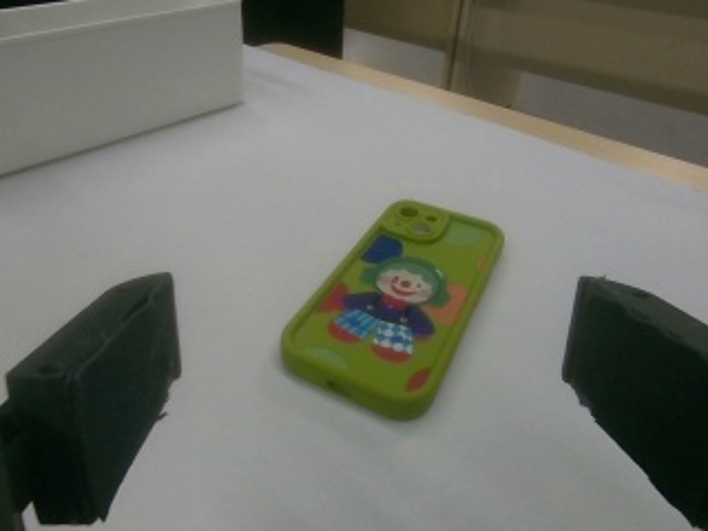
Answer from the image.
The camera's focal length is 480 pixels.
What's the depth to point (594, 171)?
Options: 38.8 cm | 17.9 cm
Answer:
38.8 cm
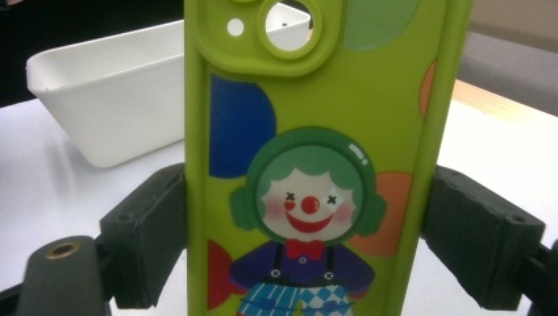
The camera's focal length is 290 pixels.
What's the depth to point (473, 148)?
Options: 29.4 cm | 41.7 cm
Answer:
29.4 cm
